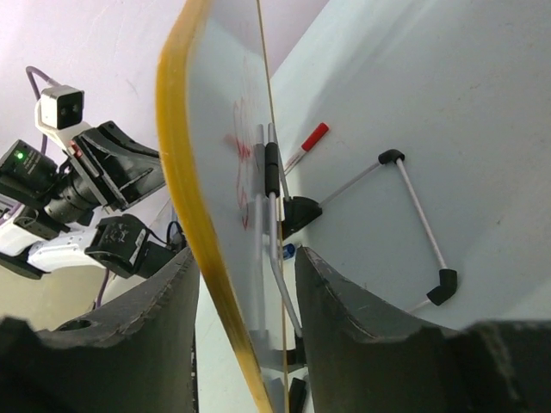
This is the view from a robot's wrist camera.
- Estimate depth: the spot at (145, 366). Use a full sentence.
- The camera's distance to the spot at (145, 366) comes out to 2.4 in.
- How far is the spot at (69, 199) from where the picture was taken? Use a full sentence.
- The spot at (69, 199) is at a depth of 17.7 in.
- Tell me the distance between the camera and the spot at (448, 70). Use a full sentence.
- The distance from the camera to the spot at (448, 70) is 14.0 in.
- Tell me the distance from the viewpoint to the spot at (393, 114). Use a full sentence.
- In this image, the depth of the spot at (393, 114) is roughly 15.3 in.
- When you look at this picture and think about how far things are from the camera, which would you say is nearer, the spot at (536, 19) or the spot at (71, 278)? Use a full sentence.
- In the depth comparison of the spot at (536, 19) and the spot at (71, 278), the closer one is the spot at (536, 19).
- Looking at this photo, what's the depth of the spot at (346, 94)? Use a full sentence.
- From where the picture was taken, the spot at (346, 94) is about 19.0 in away.
